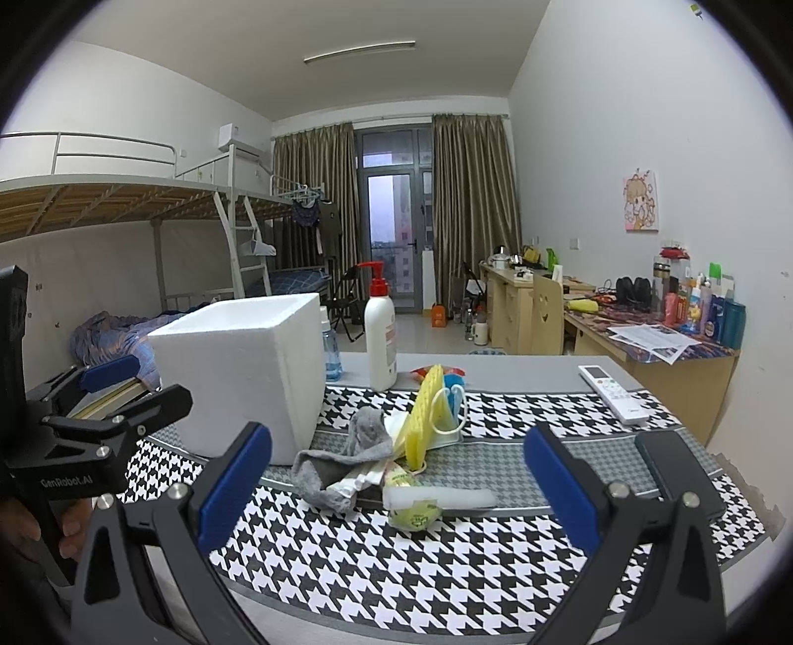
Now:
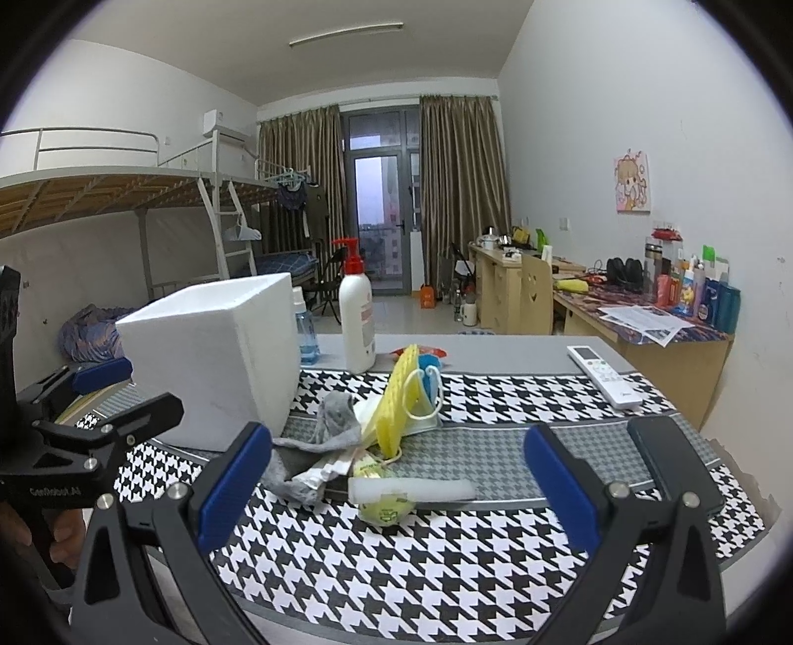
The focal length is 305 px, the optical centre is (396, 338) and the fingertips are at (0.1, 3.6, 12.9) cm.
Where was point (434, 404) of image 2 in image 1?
[457, 420]
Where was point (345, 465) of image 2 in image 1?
[377, 475]
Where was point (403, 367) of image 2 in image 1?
[430, 386]
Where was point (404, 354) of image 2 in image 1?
[430, 374]
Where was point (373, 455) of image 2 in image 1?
[401, 466]
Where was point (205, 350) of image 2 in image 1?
[242, 366]
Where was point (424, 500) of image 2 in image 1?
[450, 507]
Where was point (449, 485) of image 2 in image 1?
[472, 494]
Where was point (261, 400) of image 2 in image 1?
[295, 415]
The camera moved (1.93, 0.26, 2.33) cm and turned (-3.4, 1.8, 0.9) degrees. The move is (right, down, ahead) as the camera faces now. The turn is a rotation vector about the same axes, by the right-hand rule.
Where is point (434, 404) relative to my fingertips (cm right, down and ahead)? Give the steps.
Same point in image 1: (457, 420)
Lens distortion: too large to triangulate
Depth by eye ≈ 29.9 cm
Right of the camera = (x - centre x) · depth / focal length = (434 - 396) · 29.9 / 305 = 3.7 cm
Down from the camera = (y - centre y) · depth / focal length = (404 - 338) · 29.9 / 305 = 6.5 cm
Offset = (right, down, depth) - fingertips = (3.7, 6.5, 29.9) - (0.1, 3.6, 12.9) = (3.6, 2.9, 17.0) cm
Would the fingertips close on that exact spot? no
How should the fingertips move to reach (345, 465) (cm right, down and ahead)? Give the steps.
Same point in image 1: (377, 475)
Lens distortion: too large to triangulate
Depth by eye ≈ 22.8 cm
Right of the camera ≈ -4.2 cm
Down from the camera ≈ 10.2 cm
Offset = (right, down, depth) - fingertips = (-4.2, 10.2, 22.8) - (0.1, 3.6, 12.9) = (-4.3, 6.6, 9.9) cm
Would the fingertips close on that exact spot? no
